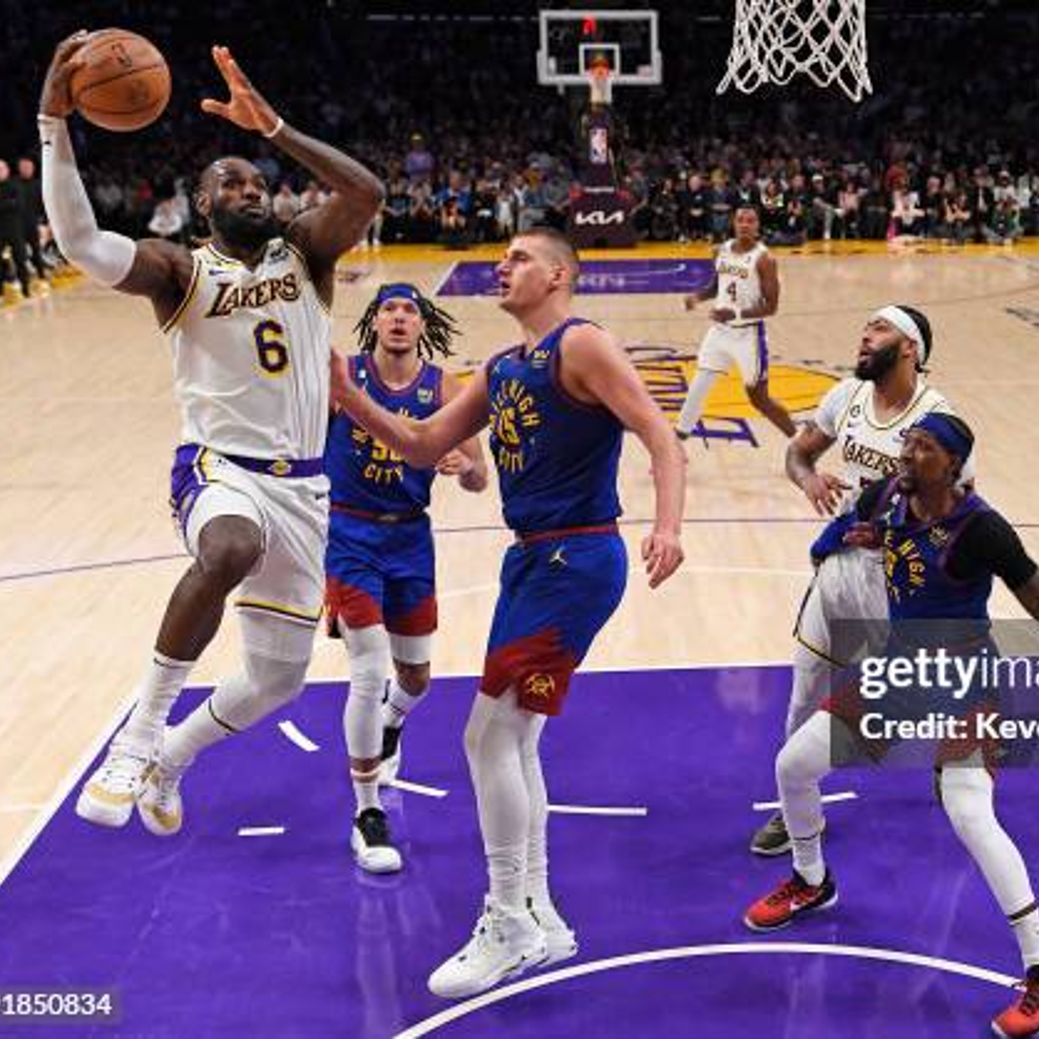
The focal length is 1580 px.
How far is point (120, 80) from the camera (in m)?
4.531
